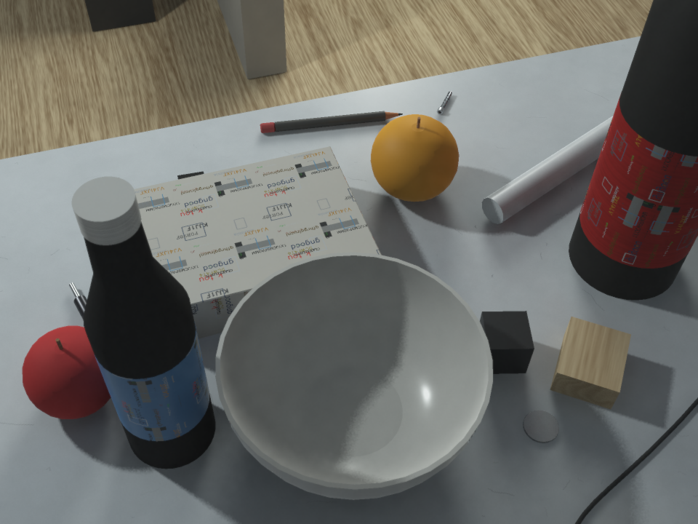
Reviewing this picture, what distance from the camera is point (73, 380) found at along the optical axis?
0.54 metres

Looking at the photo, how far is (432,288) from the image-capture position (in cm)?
58.6

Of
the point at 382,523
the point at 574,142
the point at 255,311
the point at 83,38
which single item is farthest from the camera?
the point at 83,38

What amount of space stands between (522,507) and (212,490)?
205 mm

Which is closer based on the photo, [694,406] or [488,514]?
[488,514]

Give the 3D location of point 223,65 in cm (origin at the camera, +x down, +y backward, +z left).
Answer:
(-42.9, -182.8, 27.4)

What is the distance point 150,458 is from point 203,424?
0.04 m

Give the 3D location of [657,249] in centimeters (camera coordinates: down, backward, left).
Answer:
(-0.9, -61.2, -22.6)

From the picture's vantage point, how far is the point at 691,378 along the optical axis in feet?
2.02

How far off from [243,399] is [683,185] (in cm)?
32.8

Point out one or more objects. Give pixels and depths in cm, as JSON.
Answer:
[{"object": "bottle", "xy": [142, 331], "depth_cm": 44.8}, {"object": "box", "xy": [249, 227], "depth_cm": 64.2}]

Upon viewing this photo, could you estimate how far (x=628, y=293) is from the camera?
25.76 inches

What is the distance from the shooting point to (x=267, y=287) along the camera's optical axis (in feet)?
1.90

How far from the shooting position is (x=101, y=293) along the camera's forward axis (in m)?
0.44

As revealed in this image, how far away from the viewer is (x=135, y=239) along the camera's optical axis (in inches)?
16.31

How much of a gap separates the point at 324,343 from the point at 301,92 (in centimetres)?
123.7

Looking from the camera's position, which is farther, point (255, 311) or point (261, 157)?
point (261, 157)

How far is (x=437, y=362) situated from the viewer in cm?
59.3
